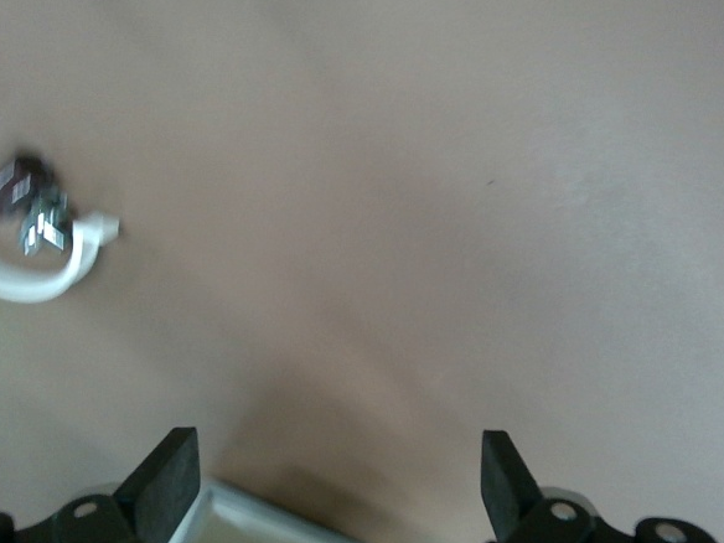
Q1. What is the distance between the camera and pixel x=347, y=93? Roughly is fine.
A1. About 33 cm.

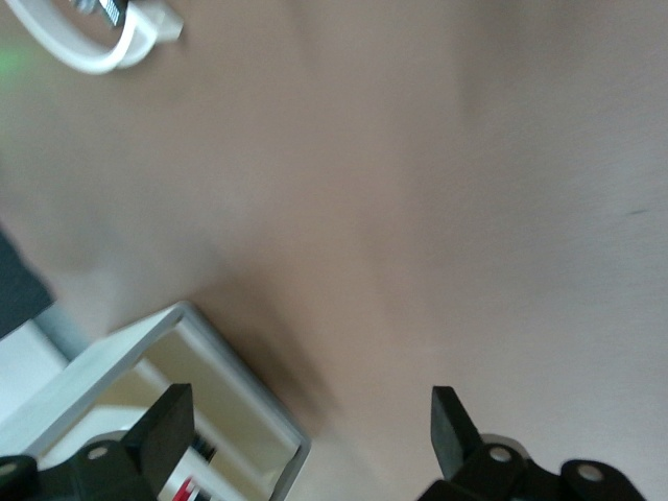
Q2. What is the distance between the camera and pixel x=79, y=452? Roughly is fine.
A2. About 11 cm.

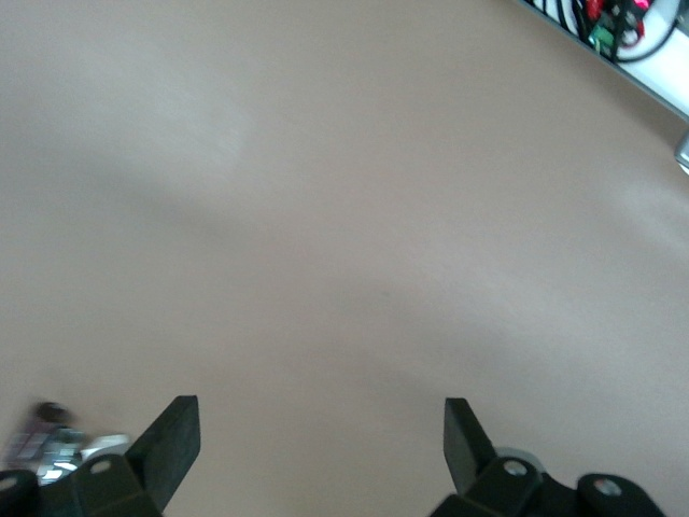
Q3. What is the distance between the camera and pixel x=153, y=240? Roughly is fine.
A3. About 41 cm.

